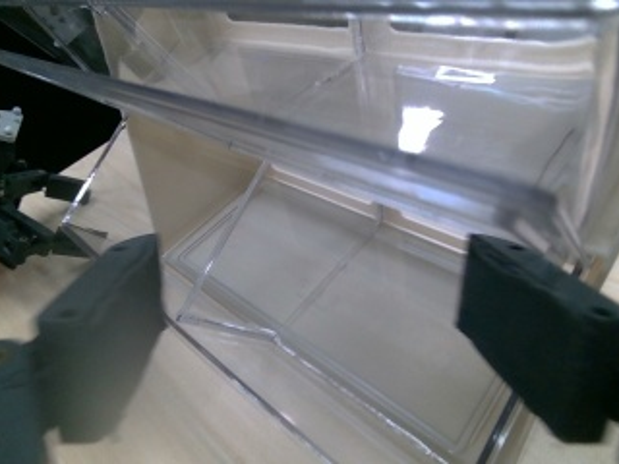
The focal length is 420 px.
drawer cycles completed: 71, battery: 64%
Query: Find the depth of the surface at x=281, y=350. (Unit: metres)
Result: Close to 0.258 m.
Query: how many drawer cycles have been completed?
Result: 71 drawer cycles have been completed.
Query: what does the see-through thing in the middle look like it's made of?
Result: clear plastic
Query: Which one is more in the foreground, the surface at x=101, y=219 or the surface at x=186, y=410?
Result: the surface at x=186, y=410
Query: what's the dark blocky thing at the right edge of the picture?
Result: a gripper finger
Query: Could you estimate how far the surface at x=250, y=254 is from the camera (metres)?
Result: 0.320 m.
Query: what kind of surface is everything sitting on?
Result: it's all on a pale, light wood-looking surface.
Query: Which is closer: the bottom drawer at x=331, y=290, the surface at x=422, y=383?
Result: Closer: the surface at x=422, y=383
